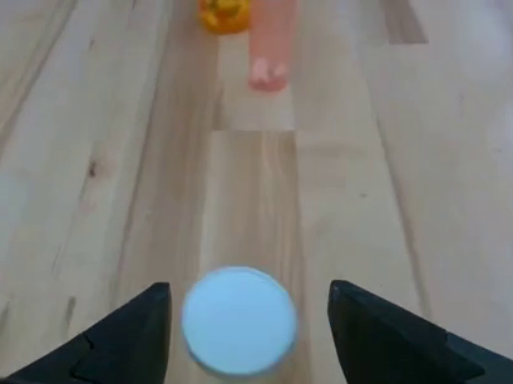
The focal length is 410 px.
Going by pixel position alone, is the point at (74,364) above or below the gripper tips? In the picture, the point at (74,364) is below the gripper tips.
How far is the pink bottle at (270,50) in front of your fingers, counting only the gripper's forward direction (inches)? Close to 5.5 in.
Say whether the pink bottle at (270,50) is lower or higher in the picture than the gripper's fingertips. The pink bottle at (270,50) is higher in the picture.
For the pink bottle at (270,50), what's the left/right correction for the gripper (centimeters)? 2.0 cm to the right, roughly.
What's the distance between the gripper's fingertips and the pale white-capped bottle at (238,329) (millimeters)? 19 mm from the fingertips.
